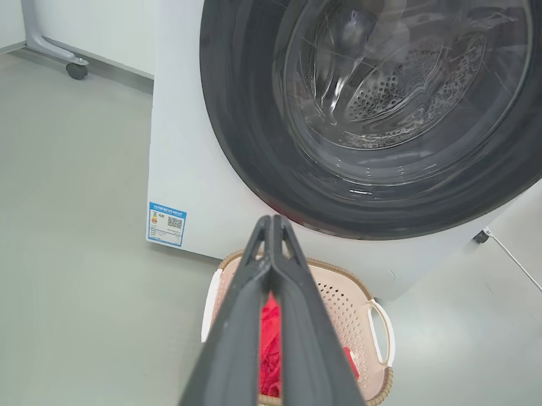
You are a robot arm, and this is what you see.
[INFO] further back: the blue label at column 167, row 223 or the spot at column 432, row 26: blue label at column 167, row 223
